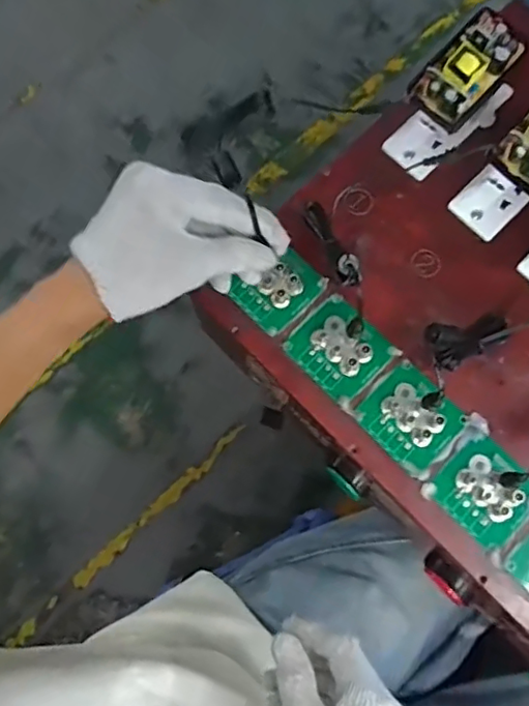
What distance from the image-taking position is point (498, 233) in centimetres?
48.3

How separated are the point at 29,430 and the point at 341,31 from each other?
1.077 meters

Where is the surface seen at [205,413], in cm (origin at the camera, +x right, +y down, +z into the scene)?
(-11.7, 12.0, 121.1)

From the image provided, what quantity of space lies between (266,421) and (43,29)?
3.129 ft

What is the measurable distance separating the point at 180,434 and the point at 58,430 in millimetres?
235

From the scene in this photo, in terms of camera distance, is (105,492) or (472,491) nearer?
(472,491)

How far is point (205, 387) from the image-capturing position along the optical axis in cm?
121.9

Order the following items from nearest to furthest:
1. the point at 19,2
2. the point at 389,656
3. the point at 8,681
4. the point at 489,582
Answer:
1. the point at 8,681
2. the point at 489,582
3. the point at 389,656
4. the point at 19,2

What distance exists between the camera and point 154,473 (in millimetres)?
1171

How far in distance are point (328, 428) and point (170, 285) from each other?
15.8cm

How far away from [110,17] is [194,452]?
94.9 centimetres

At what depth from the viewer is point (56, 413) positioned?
1.187 meters

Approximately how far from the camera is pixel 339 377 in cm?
45.5

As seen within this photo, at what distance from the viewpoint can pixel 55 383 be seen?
1.197 metres

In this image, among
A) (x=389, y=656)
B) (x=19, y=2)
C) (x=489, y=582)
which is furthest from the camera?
(x=19, y=2)

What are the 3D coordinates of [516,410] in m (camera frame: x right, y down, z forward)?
(0.186, 0.043, 0.447)

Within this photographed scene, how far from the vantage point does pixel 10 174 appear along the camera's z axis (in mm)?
1331

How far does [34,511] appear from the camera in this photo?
1.136 meters

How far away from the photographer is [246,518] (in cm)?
113.8

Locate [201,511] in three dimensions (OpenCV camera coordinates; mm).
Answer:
(-118, 298, 1145)

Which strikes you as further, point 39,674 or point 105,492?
point 105,492

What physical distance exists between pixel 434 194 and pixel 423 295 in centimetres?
8.6

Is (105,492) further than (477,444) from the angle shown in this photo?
Yes
